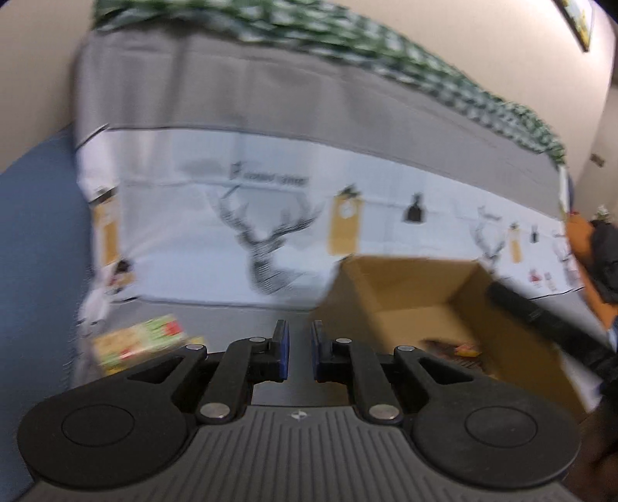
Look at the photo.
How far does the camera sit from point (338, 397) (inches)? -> About 11.9 inches from the camera.
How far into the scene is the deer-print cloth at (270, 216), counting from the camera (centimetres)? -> 48.4 centimetres or so.
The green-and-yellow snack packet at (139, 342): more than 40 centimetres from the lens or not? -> No.
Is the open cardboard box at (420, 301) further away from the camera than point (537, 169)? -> No.
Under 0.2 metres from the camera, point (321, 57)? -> No.
